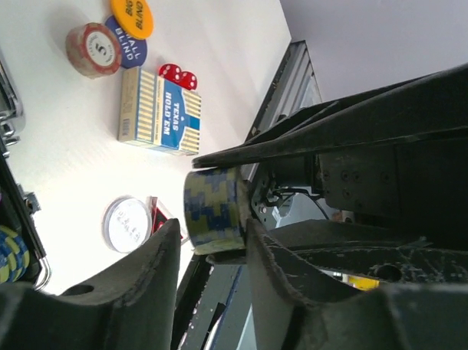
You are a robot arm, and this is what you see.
Q1. Along the line the hand is pointing, how far ahead of the fingertips does the blue card box at (161, 111) lie?
A1. 0.166 metres.

Q2. Is the target, the blue card box at (161, 111), left or right of where the fingers are?
A2. Left.

